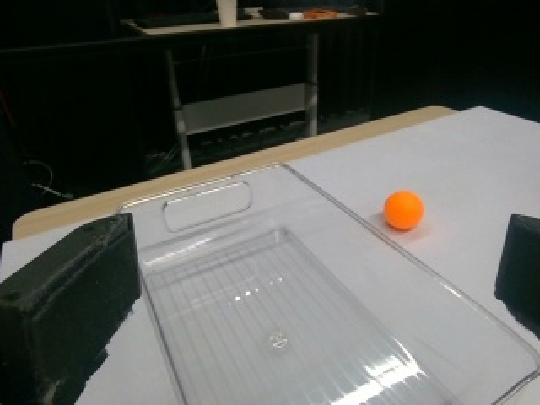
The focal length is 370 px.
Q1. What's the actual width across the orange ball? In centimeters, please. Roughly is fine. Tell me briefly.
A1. The orange ball is approximately 4cm in width.

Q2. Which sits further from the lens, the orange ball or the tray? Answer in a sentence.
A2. From the camera's viewpoint, the farther of the tray and the orange ball is the orange ball.

